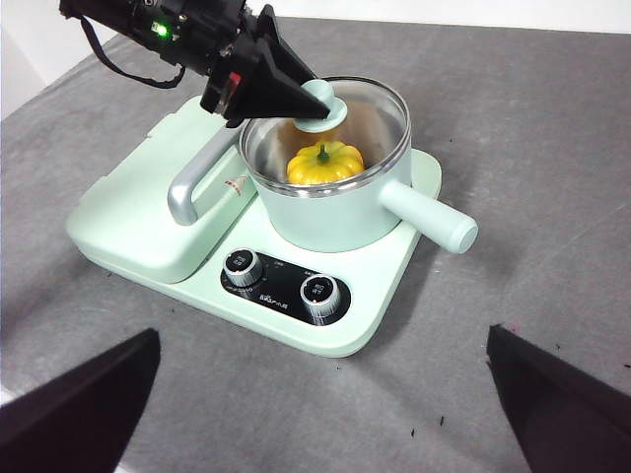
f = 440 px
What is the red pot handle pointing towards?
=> The pot handle is pale green, not red.
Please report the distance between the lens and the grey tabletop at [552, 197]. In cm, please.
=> 48.9
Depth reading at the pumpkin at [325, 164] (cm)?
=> 43.5
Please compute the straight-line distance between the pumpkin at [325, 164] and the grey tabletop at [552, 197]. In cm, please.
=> 25.5
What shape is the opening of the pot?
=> The opening of the pot is round.
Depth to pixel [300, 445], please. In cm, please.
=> 37.4
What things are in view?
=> A black gripper, a toy cooker with dials, a pot, a yellow pumpkin-like object, a pale round-topped knob and a grey surface.
